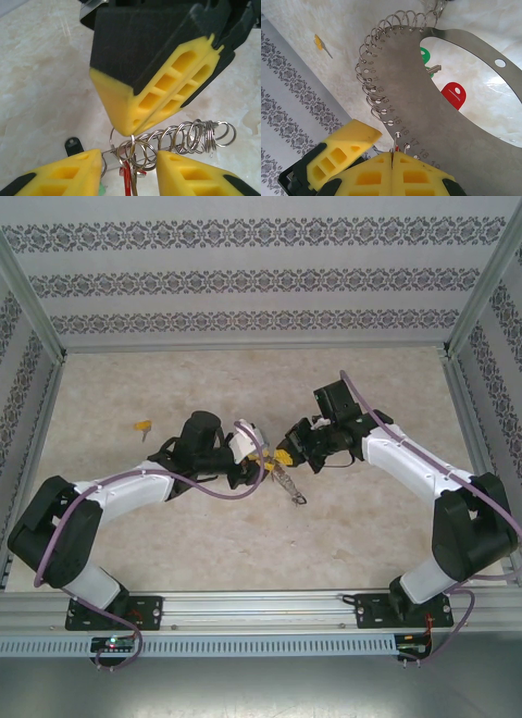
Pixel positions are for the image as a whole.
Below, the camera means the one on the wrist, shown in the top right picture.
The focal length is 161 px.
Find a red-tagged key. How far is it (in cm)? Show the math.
Position in the image: (454, 94)
Edges: (446, 84), (463, 102)
Apparent size = sqrt((463 - 446)^2 + (102 - 84)^2) = 25 px
True size: about 3.4 cm
Distance = focal length * true size / apparent size = 161 * 3.4 / 25 = 21.9 cm
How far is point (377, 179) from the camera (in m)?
0.072
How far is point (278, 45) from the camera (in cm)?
64.5
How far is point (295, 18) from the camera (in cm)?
41.6
